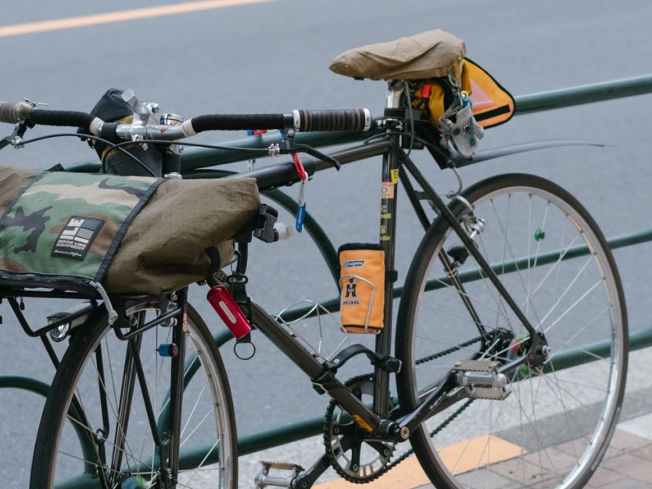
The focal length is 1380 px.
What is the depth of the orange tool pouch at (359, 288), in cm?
364.1
